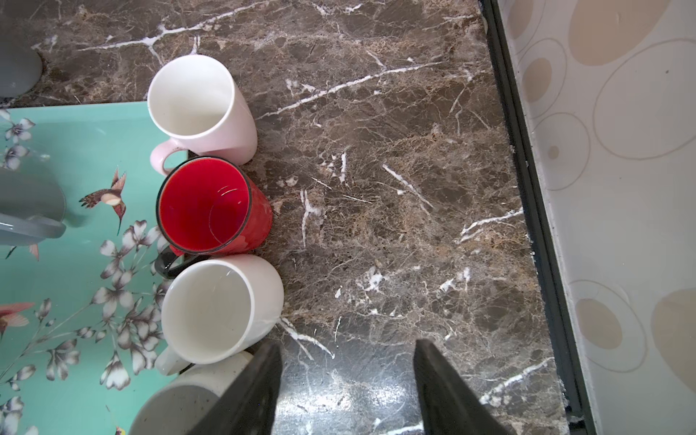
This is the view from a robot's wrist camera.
End effector frame, image vertical: up or down toward the handle seen at x=172, y=145? -> Go up to aim at the handle seen at x=172, y=145.
End effector frame, image vertical: up or down toward the round white mug seen at x=197, y=103? -> Go up to aim at the round white mug seen at x=197, y=103.
How far must I push the gripper forward so the fingertips line up with the handle seen at x=172, y=145? -> About 17.4 centimeters.
How far would the fingers have to move in a straight line to touch the red mug seen at x=214, y=209? -> Something like 26.1 centimeters.
Which way should I jog the tool to line it up with the round white mug seen at x=197, y=103, left or right? -> Left, judging by the image.
how far ahead of the gripper tips is the round white mug seen at x=197, y=103 along its axis -> 22.1 centimeters along the approach axis.
